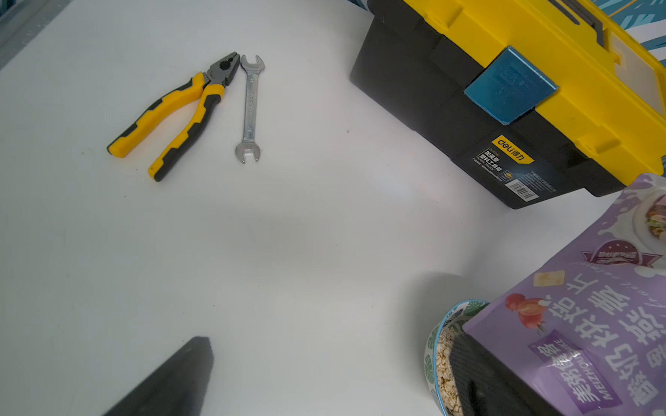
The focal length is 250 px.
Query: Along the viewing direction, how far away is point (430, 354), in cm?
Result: That's 25 cm.
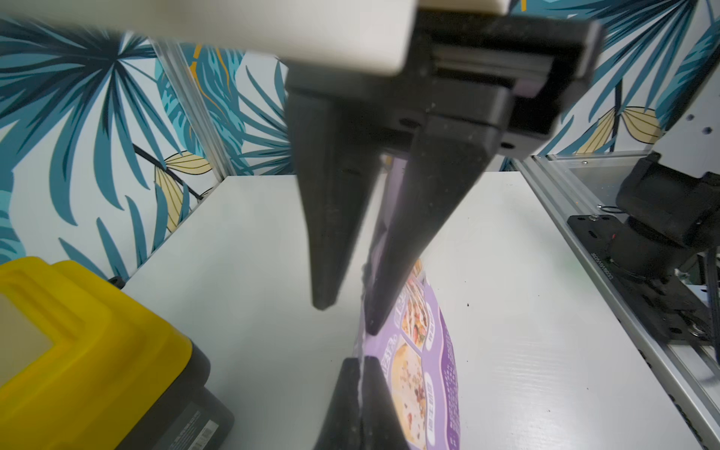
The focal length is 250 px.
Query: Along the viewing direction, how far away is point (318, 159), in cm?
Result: That's 9 cm.
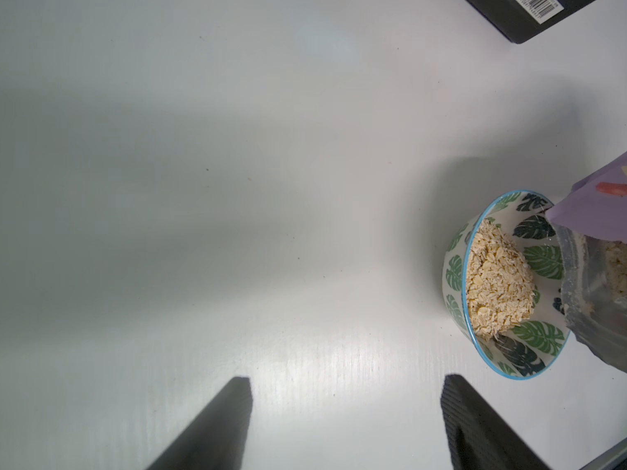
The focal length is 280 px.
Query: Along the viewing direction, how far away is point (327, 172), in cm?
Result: That's 19 cm.
